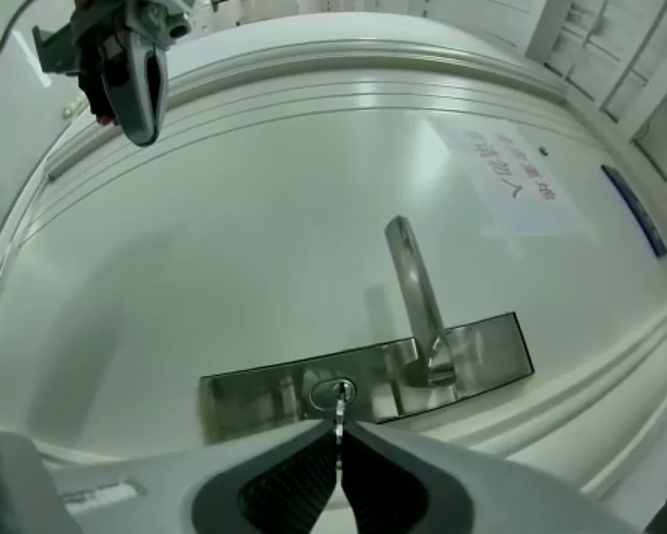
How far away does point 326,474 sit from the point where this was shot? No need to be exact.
I'd say 3 in.
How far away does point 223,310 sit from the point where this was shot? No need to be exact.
I'd say 9 in.
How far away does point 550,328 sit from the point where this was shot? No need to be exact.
I'd say 8 in.
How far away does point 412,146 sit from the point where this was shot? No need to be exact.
I'd say 13 in.
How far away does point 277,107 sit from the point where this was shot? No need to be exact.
I'd say 17 in.
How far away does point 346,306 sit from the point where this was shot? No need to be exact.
I'd say 9 in.
